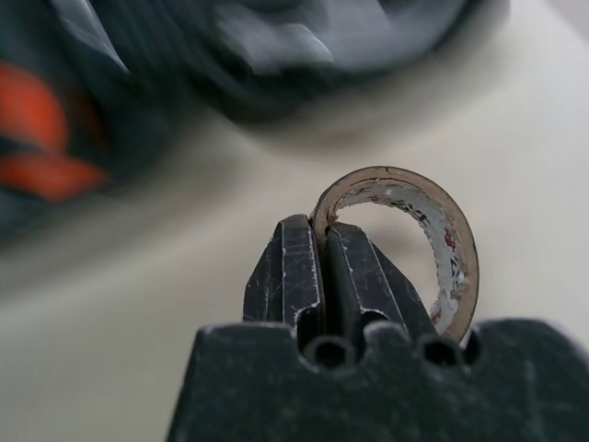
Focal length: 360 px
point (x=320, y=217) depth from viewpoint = 10.1 cm
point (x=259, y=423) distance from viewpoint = 4.6 cm
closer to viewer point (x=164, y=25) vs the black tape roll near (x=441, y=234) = The black tape roll near (x=441, y=234)
